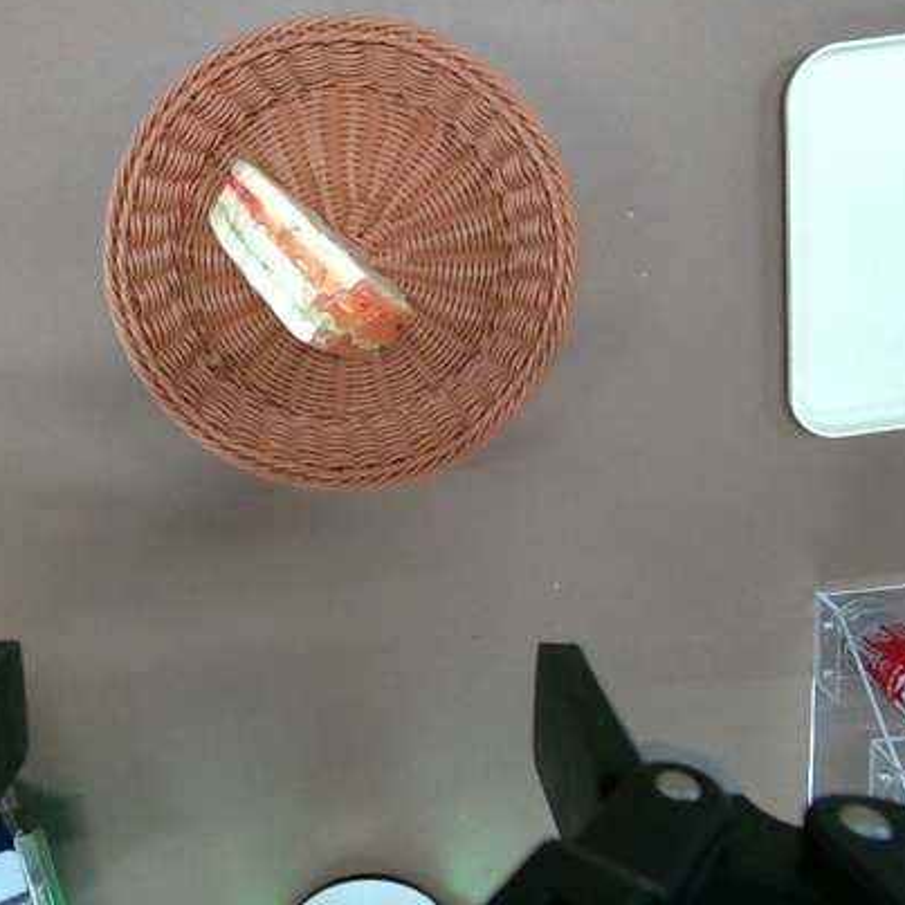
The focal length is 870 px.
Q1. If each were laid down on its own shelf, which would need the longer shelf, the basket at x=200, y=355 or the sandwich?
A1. the basket

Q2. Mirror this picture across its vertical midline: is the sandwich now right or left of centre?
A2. right

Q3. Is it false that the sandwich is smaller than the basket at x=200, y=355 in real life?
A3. no

